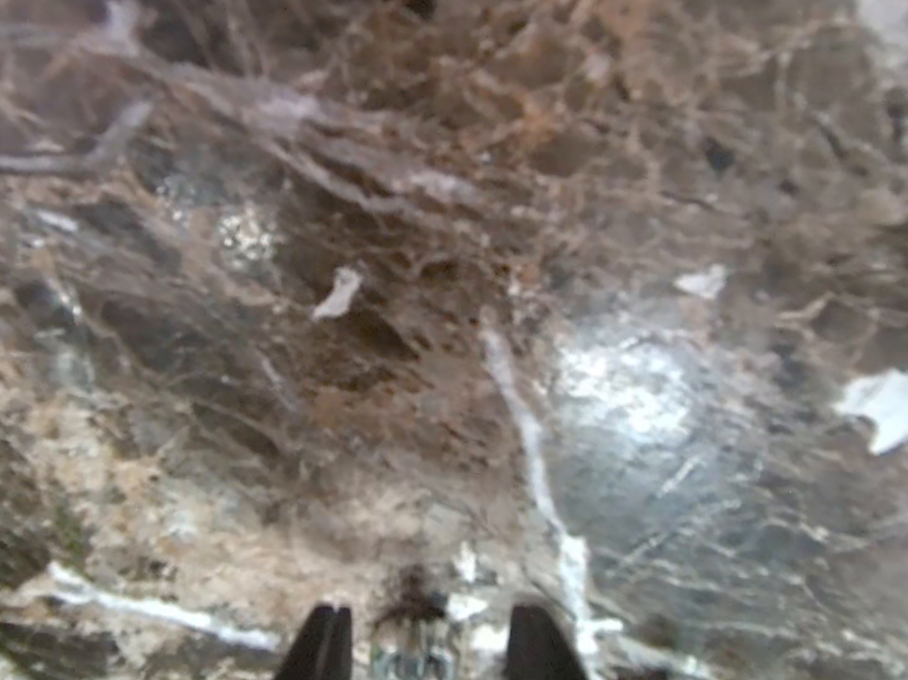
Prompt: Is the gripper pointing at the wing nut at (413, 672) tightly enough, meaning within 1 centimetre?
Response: No

